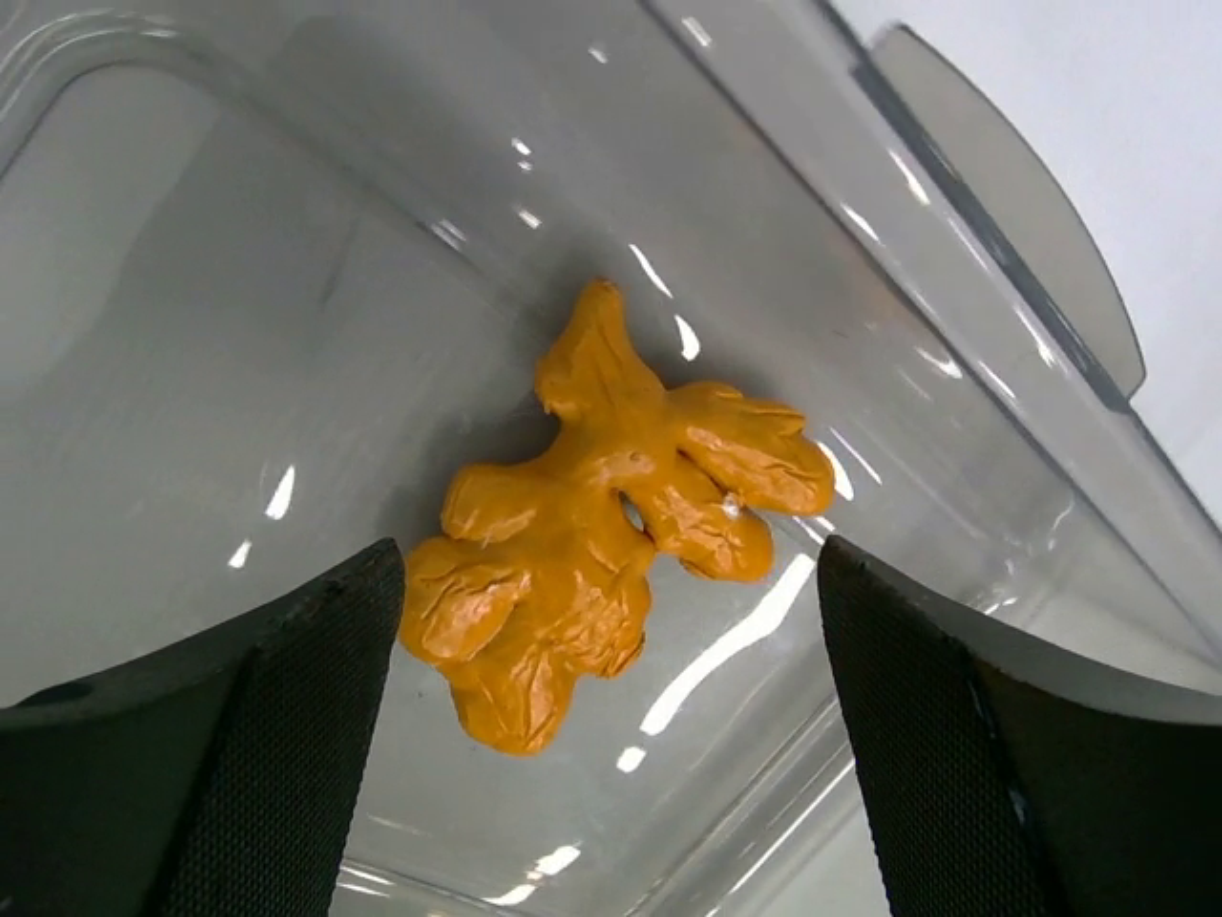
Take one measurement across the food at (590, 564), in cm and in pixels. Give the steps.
Real span ≈ 12.4 cm
Endpoints: (472, 736), (715, 384)
Span in the image = √((715 - 472)² + (736 - 384)²) = 428 px
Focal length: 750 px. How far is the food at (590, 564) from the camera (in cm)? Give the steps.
Distance from the camera = focal length × real span / span in the image = 750 × 12.4 / 428 = 21.7 cm
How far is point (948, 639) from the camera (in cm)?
9.2
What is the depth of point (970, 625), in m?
0.097
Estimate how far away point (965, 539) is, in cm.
27.2
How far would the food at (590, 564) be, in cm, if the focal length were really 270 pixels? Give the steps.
Distance from the camera = focal length × real span / span in the image = 270 × 12.4 / 428 = 7.8 cm
